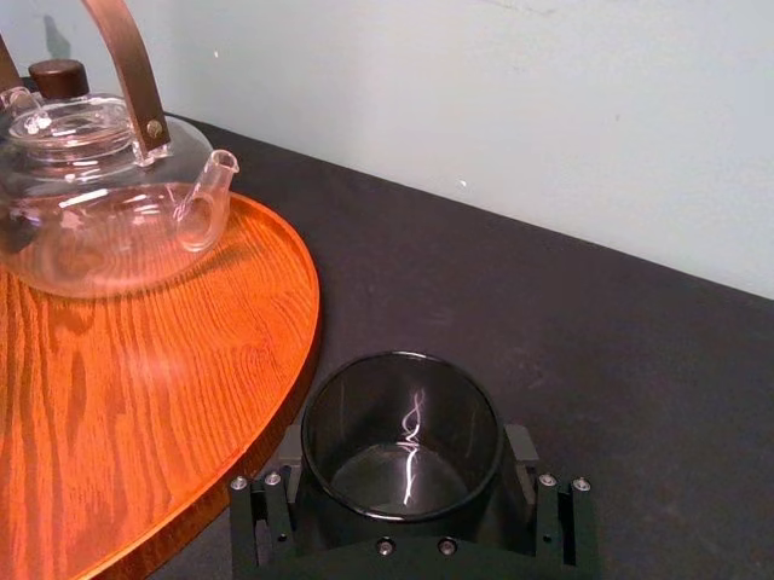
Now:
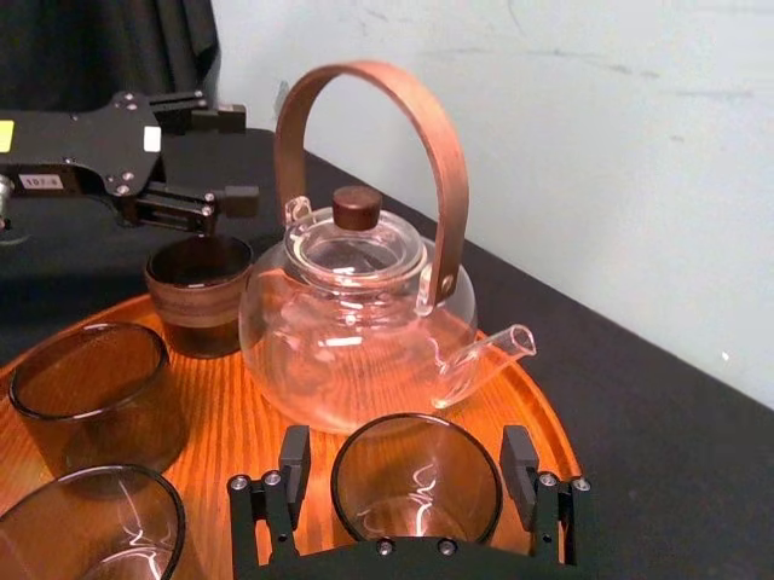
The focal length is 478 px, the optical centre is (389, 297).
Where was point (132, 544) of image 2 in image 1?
out of view
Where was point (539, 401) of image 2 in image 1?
[292, 236]
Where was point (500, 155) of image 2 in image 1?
[254, 45]
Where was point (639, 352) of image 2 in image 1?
[396, 194]
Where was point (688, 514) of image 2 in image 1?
[416, 289]
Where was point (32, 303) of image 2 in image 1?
out of view
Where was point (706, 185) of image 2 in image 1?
[406, 33]
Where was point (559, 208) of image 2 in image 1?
[313, 85]
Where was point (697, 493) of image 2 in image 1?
[425, 275]
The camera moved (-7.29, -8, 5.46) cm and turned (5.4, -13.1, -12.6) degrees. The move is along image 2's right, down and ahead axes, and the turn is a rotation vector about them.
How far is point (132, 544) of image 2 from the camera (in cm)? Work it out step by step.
Match in image 1: out of view, so can't triangulate
Depth ≈ 21.2 cm
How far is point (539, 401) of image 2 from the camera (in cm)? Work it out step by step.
Match in image 1: (292, 236)
Lens distortion: small
With the camera's turn undone = (292, 236) rotated by (-5.4, 13.1, 12.6) degrees = (412, 275)
Disparity in x = 412 − 539 = -127 px
Pixels from centre = 412 − 389 = 23 px
Depth = (focal length × move right − pixels from centre × move ahead) / disparity = (478 × (-7.29) − 23 × 5.46) / (-127) = (-3484.62 − 125.58) / (-127) = -3610.2 / (-127) = 28.4 cm
